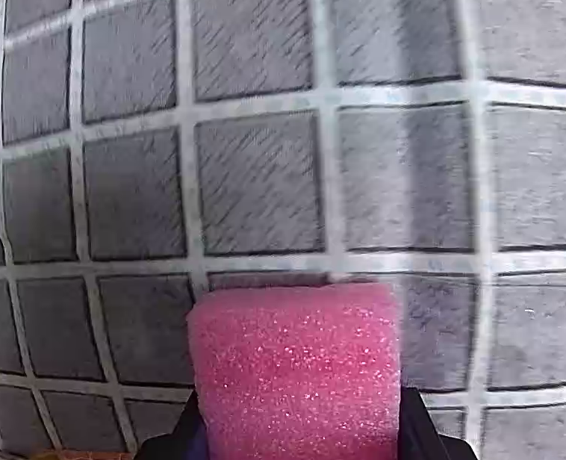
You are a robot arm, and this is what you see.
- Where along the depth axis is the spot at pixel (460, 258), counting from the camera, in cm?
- Depth: 11.2 centimeters.
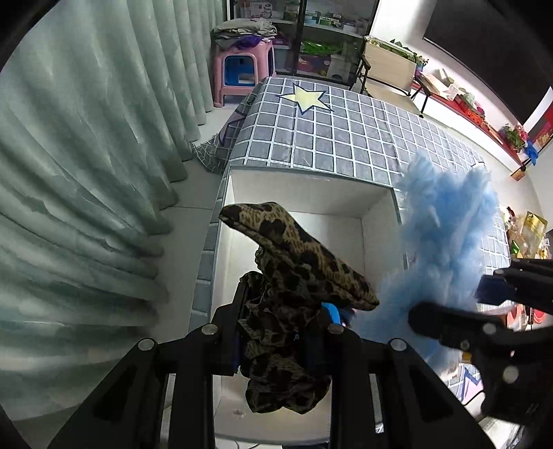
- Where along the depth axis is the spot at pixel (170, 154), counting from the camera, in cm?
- Depth: 76.2 centimeters.
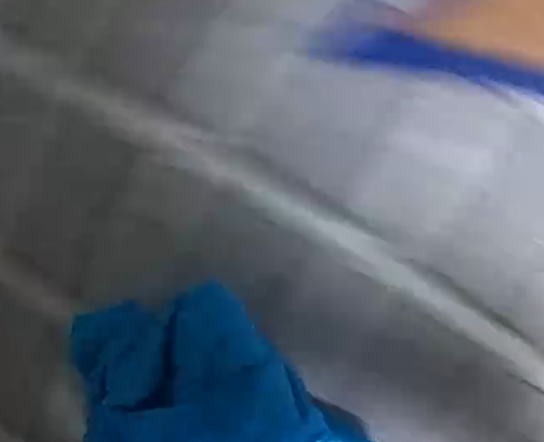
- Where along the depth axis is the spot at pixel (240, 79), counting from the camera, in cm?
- Depth: 8.7 centimeters.
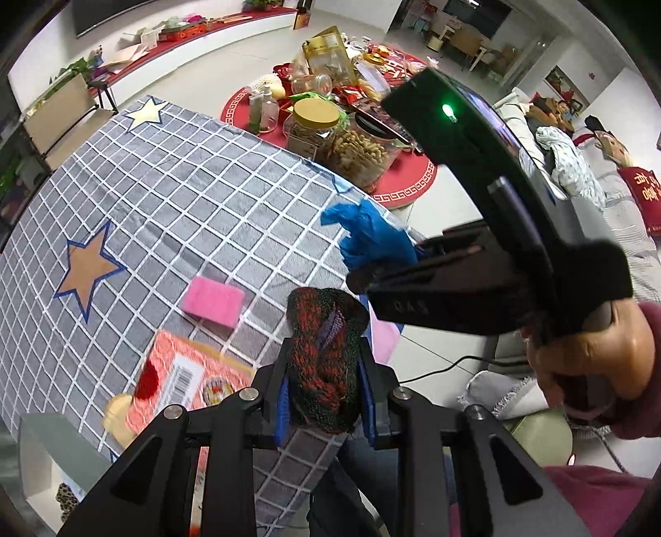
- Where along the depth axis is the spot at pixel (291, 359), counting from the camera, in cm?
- Depth: 9.4 centimeters.
